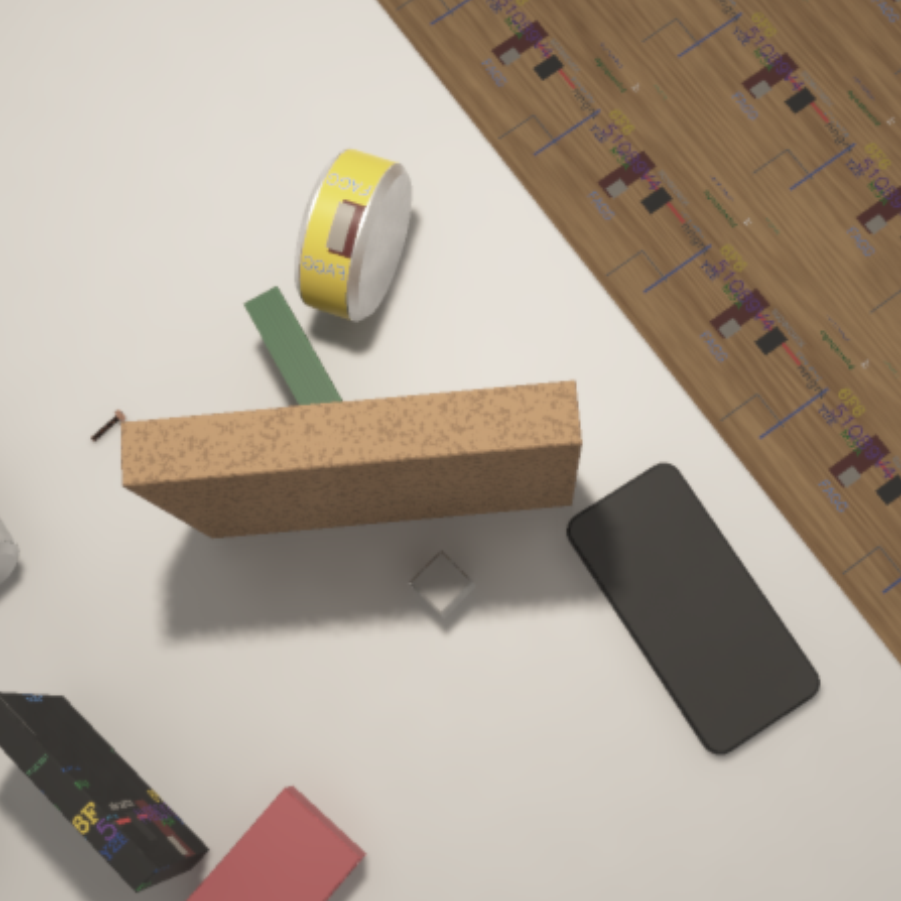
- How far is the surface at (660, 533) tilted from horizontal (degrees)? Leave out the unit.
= 0
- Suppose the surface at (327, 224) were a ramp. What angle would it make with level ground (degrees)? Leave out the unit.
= 18
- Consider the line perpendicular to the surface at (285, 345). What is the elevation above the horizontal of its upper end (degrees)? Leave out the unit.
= 90
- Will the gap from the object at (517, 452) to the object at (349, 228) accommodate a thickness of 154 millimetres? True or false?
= False.
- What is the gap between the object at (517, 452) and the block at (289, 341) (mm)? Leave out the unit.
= 11
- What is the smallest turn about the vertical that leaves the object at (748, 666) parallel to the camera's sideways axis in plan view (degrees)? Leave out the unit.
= 58
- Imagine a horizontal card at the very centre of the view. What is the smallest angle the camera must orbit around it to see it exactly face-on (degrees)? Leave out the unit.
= 14
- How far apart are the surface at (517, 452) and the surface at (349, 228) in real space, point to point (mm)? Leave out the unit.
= 160
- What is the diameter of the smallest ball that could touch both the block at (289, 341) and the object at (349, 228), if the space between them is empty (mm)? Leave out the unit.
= 7
